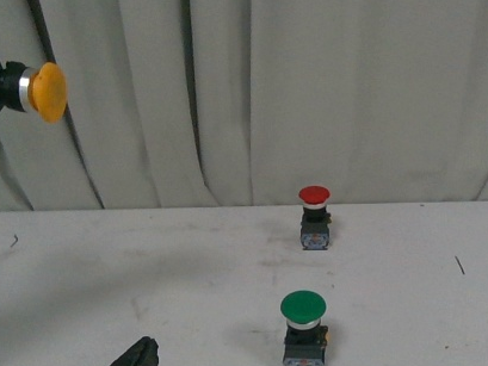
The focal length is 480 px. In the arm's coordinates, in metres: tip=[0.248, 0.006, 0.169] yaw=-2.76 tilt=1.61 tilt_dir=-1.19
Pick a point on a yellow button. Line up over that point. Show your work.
Yellow button: at (0, 84)
Where the gripper would land: below the picture
Gap right in the picture ≈ -0.187 m
Gap up in the picture ≈ 0.212 m
Picture right, in the arm's axes = (cos(yaw), sin(yaw)) = (cos(-2.76), sin(-2.76)) = (-0.928, -0.372)
Picture up, in the arm's axes = (-sin(yaw), cos(yaw)) = (0.372, -0.928)
Move = gap right × picture right + gap up × picture up = -0.187 × (-0.928, -0.372) + 0.212 × (0.372, -0.928) = (0.252, -0.127) m
Goal = tip + move = (0.248, 0.006) + (0.252, -0.127) = (0.500, -0.121) m
Length of the move = √(0.252² + (-0.127)²) = 0.282 m
Lined up before moving (within 0.02 m)? 0.282 ≥ 0.02, so no
